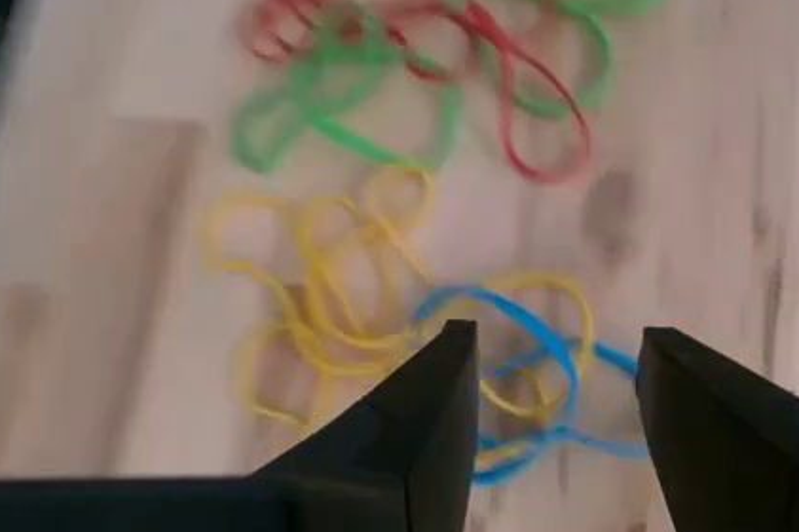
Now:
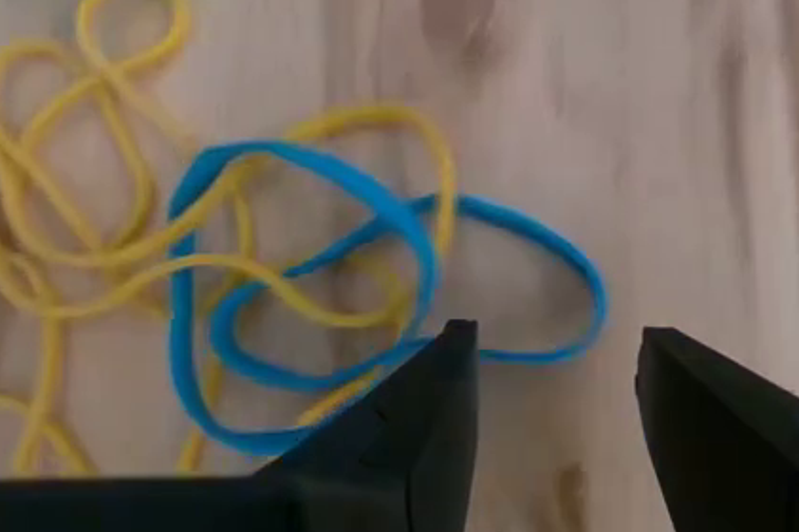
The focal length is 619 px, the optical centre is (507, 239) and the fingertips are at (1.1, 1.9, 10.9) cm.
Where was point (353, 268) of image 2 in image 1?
[525, 379]
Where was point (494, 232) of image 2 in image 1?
[617, 371]
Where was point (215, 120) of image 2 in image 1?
[445, 267]
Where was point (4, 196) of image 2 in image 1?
[307, 290]
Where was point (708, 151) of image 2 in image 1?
[753, 342]
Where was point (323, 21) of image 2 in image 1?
[520, 213]
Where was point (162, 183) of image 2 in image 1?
[407, 301]
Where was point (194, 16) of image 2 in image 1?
[439, 197]
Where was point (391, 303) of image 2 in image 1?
[544, 404]
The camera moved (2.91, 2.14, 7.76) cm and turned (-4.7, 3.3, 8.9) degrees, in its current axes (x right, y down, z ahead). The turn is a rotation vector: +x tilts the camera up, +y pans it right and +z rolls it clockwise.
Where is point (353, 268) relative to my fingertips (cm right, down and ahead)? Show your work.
Same point in image 1: (525, 379)
Lens distortion: small
With the camera's turn undone = (525, 379) rotated by (4.7, -3.3, -8.9) degrees = (507, 325)
Disparity in x = 507 - 353 = 154 px
Pixels from centre = 507 - 507 = 0 px
Depth = (focal length × move right - pixels from centre × move ahead) / disparity = (619 × 2.91 - 0 × 7.76) / 154 = (1801.29 - 0) / 154 = 1801.29 / 154 = 11.7 cm
Right of the camera = (x - centre x) × depth / focal length = (353 - 507) × 11.7 / 619 = -2.9 cm
Down from the camera = (y - centre y) × depth / focal length = (268 - 239) × 11.7 / 619 = 0.5 cm
From the fingertips = (right, down, depth) - fingertips = (-2.9, 0.5, 11.7) - (1.1, 1.9, 10.9) = (-4.0, -1.4, 0.8) cm
Between the fingers? maybe
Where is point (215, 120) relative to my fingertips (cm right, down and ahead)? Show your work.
Same point in image 1: (445, 267)
Lens distortion: small
With the camera's turn undone = (445, 267) rotated by (4.7, -3.3, -8.9) degrees = (410, 228)
Disparity in x = 410 - 215 = 195 px
Pixels from centre = 410 - 507 = -97 px
Depth = (focal length × move right - pixels from centre × move ahead) / disparity = (619 × 2.91 - (-97) × 7.76) / 195 = (1801.29 - (-752.72)) / 195 = 2554.01 / 195 = 13.1 cm
Right of the camera = (x - centre x) × depth / focal length = (215 - 507) × 13.1 / 619 = -6.2 cm
Down from the camera = (y - centre y) × depth / focal length = (120 - 239) × 13.1 / 619 = -2.5 cm
From the fingertips = (right, down, depth) - fingertips = (-6.2, -2.5, 13.1) - (1.1, 1.9, 10.9) = (-7.3, -4.4, 2.2) cm
Between the fingers? no
